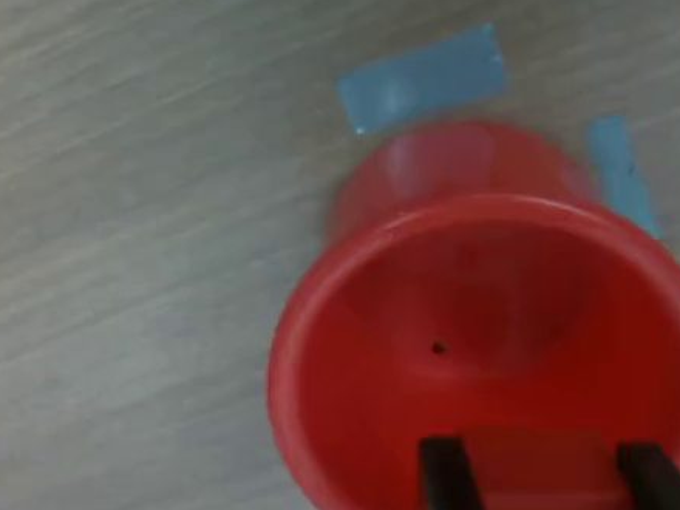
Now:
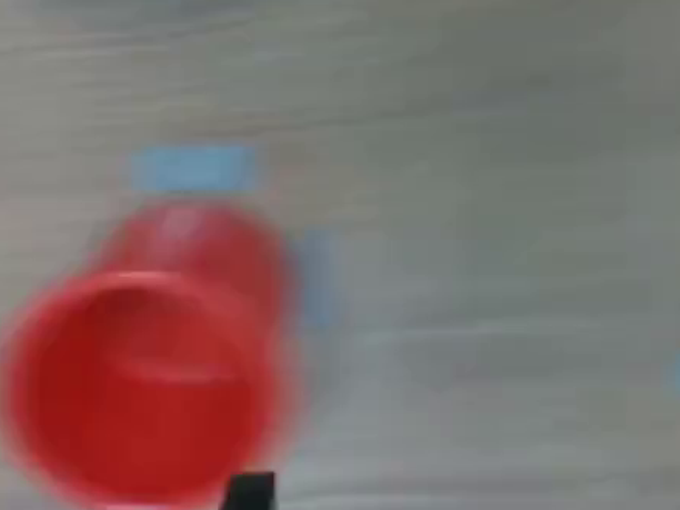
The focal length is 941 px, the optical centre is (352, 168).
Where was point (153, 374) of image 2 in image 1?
[424, 378]
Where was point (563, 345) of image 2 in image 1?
out of view
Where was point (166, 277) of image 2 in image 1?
[455, 205]
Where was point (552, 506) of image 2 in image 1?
out of view
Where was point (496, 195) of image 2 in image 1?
out of view
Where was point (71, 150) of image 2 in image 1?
[247, 103]
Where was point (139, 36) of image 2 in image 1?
out of view
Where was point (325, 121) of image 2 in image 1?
out of view
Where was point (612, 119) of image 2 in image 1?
out of view
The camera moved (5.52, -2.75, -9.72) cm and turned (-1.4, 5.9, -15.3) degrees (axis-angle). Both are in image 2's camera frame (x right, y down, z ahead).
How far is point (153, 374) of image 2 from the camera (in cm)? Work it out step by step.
Match in image 1: (424, 378)
Lens distortion: small
Corrected for the turn = (424, 378) rotated by (1.4, -5.9, 15.3) degrees = (273, 353)
Disparity in x = 273 - 153 = 120 px
Pixels from centre = 273 - 352 = -79 px
Depth = (focal length * move right - pixels from centre * move ahead) / disparity = (941 * 5.52 - (-79) * (-9.72)) / 120 = (5194.32 - 767.88) / 120 = 4426.44 / 120 = 36.9 cm
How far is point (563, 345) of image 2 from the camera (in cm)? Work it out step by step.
Match in image 1: out of view, so can't triangulate
Estimated depth ~ 37.3 cm
